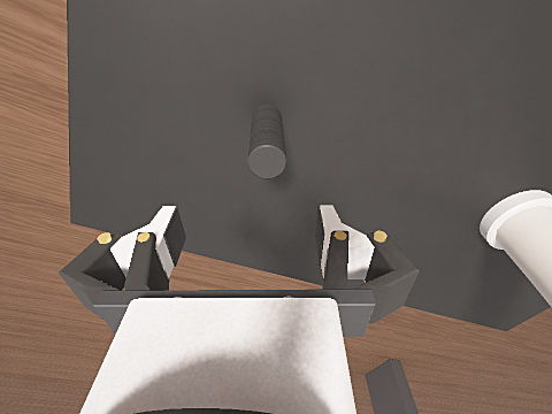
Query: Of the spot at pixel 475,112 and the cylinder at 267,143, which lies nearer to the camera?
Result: the cylinder at 267,143
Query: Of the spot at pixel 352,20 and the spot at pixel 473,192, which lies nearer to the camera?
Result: the spot at pixel 352,20
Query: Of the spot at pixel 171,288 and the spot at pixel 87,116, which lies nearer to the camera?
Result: the spot at pixel 87,116
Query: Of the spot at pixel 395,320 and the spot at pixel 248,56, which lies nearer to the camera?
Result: the spot at pixel 248,56
